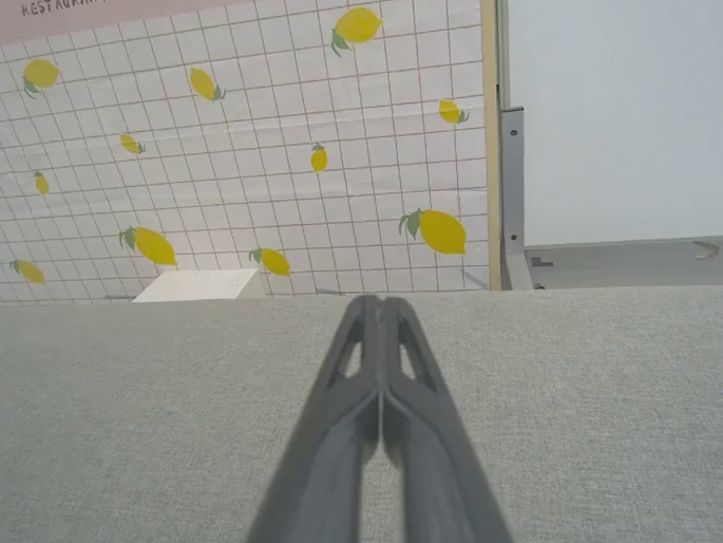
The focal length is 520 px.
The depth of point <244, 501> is 10.8 in.
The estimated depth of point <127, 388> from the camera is 15.0 in.
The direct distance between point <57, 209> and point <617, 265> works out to 47.5 in.
